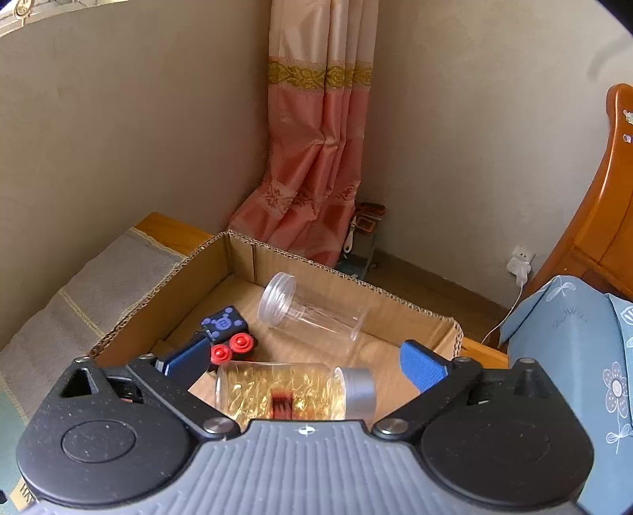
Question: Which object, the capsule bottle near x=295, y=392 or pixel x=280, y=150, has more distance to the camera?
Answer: pixel x=280, y=150

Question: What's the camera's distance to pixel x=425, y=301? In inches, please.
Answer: ~43.2 inches

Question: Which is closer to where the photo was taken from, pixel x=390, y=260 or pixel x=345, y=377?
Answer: pixel x=345, y=377

